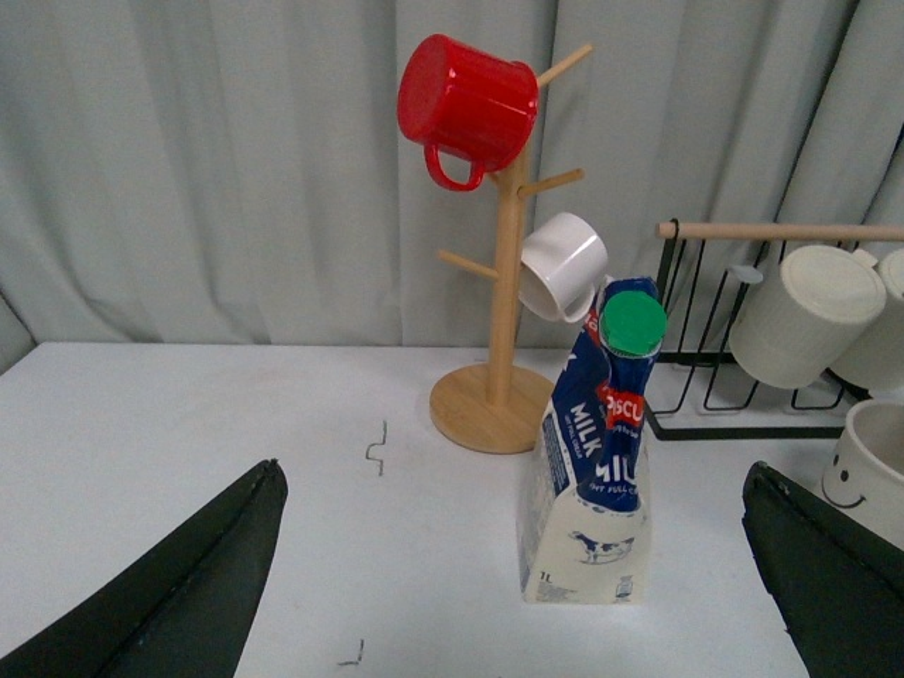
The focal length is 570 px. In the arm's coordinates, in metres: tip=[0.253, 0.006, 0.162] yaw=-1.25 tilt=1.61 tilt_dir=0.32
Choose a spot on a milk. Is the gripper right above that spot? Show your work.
Milk: pixel (592, 480)
Spot straight below the gripper: below the picture
Error right in the picture ~ 0.067 m
Error up in the picture ~ 0.141 m
Picture right, in the arm's axes = (cos(yaw), sin(yaw)) = (cos(-1.25), sin(-1.25)) = (0.315, -0.949)
Picture up, in the arm's axes = (-sin(yaw), cos(yaw)) = (0.949, 0.315)
Move = error right * picture right + error up * picture up = 0.067 * (0.315, -0.949) + 0.141 * (0.949, 0.315) = (0.155, -0.019) m
New position = tip + move = (0.253, 0.006) + (0.155, -0.019) = (0.408, -0.013) m
Length of the move = sqrt(0.155**2 + (-0.019)**2) = 0.156 m
Lined up (within 0.02 m)? 0.156 >= 0.02, so no
